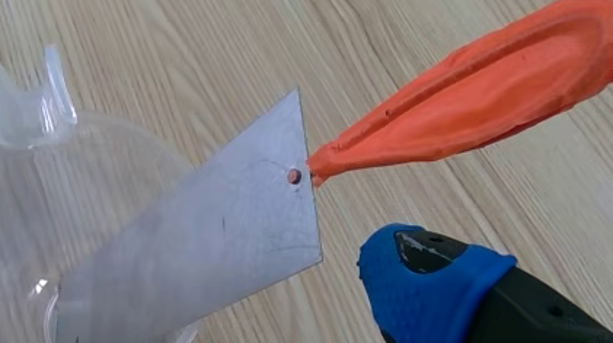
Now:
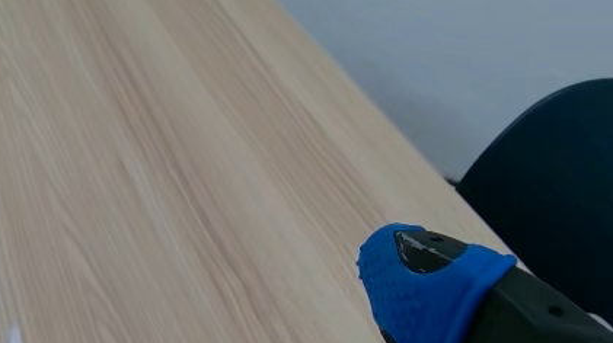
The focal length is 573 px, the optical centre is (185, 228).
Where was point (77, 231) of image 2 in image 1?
out of view
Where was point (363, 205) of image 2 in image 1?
out of view
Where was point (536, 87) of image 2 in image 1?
out of view
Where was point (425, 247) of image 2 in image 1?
on the gripper
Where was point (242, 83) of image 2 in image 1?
out of view
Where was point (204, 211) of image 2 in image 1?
out of view
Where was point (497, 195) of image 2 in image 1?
out of view
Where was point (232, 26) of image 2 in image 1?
out of view
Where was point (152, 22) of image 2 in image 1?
out of view
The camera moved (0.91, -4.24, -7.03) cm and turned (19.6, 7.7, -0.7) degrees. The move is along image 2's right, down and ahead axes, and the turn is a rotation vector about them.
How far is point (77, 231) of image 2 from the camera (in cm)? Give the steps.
Same point in image 1: out of view, so can't triangulate
Depth by eye ≈ 41.1 cm
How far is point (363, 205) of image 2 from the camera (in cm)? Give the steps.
Same point in image 1: out of view, so can't triangulate
Depth by eye ≈ 45.9 cm
